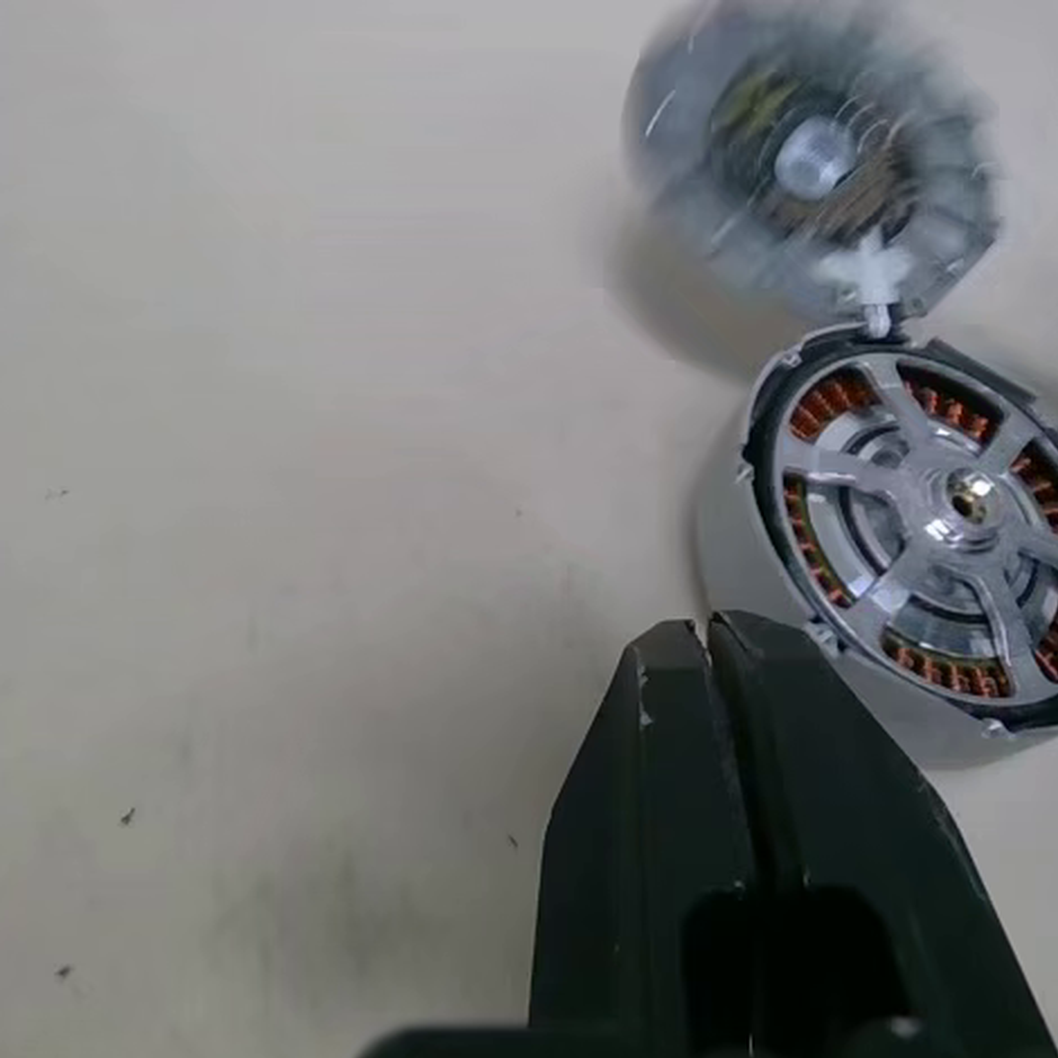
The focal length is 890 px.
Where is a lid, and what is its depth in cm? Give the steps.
Pixel: (811, 158)
Edges: (707, 261), (915, 53)
Span in the image = sqrt((915 - 707)^2 + (261 - 53)^2) = 294 px
Actual span ≈ 5.9 cm
Distance from the camera = focal length * actual span / span in the image = 890 * 5.9 / 294 = 17.9 cm
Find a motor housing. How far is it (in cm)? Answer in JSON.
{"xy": [930, 534], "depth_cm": 16.2}
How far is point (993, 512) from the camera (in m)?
0.173
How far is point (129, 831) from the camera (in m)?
0.139
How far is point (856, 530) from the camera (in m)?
0.157
